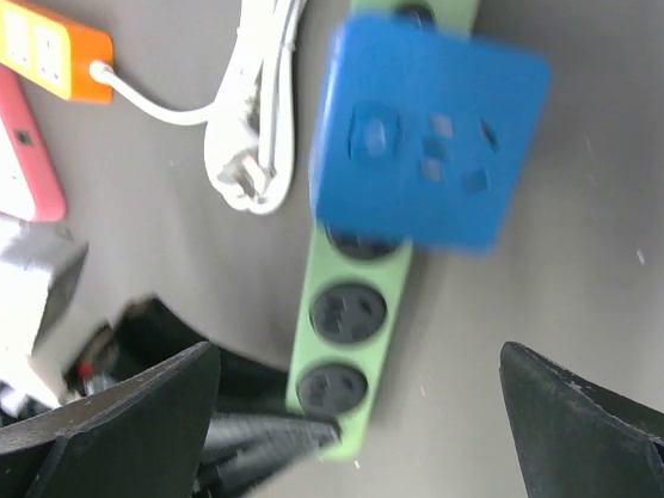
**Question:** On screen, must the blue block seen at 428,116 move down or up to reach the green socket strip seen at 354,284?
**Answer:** Down.

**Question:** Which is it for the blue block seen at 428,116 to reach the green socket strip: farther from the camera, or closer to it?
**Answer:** Farther.

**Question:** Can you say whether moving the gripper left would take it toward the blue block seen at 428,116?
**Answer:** No.

